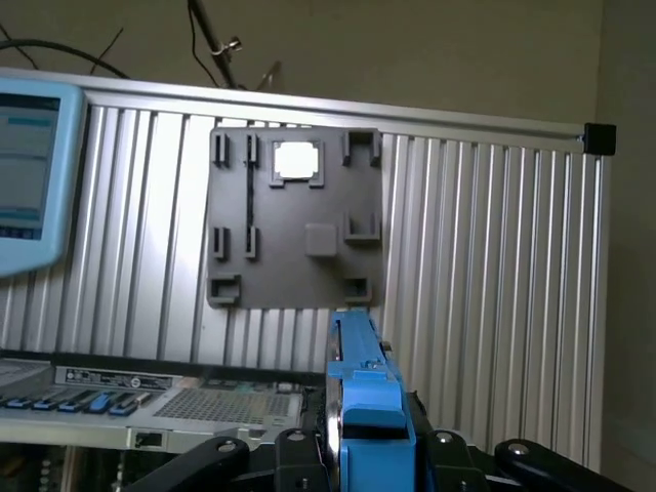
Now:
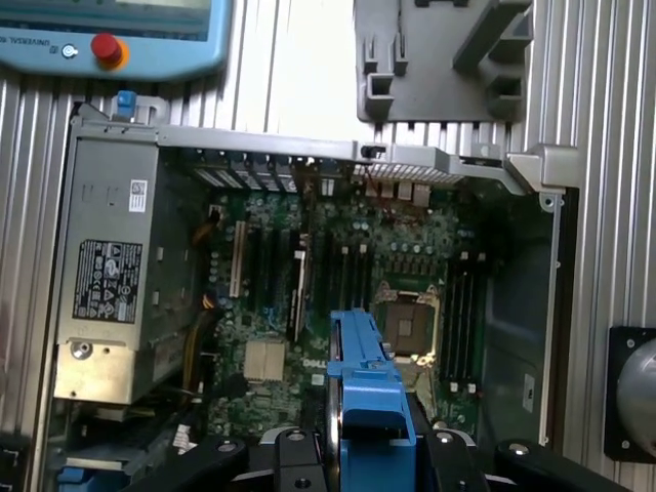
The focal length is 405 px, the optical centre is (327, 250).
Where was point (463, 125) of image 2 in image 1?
[319, 311]
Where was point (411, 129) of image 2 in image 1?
[265, 316]
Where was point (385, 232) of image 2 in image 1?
hidden
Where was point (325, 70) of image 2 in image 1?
[177, 254]
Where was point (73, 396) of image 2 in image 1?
out of view
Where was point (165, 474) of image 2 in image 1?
on the gripper
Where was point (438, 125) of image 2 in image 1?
[293, 312]
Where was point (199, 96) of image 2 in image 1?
[45, 282]
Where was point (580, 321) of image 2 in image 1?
out of view
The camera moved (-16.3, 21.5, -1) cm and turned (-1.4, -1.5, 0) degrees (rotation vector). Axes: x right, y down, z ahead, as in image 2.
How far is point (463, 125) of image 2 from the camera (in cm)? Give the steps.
In image 1: (319, 311)
Lens distortion: small
With the camera's turn undone = (319, 311) rotated by (1.4, 1.5, 0) degrees = (330, 301)
Parallax in y = 301 - 125 = 176 px
Pixels from centre = 301 - 250 = 51 px
Depth = (focal length * move down - pixels from centre * move ahead) / parallax = (405 * 21.5 - 51 * (-1)) / 176 = (8707.5 - (-51)) / 176 = 8758.5 / 176 = 49.8 cm
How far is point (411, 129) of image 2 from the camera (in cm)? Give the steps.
In image 1: (265, 316)
Lens distortion: small
With the camera's turn undone = (265, 316) rotated by (1.4, 1.5, 0) degrees = (276, 306)
Parallax in y = 306 - 129 = 177 px
Pixels from centre = 306 - 250 = 56 px
Depth = (focal length * move down - pixels from centre * move ahead) / parallax = (405 * 21.5 - 56 * (-1)) / 177 = (8707.5 - (-56)) / 177 = 8763.5 / 177 = 49.5 cm
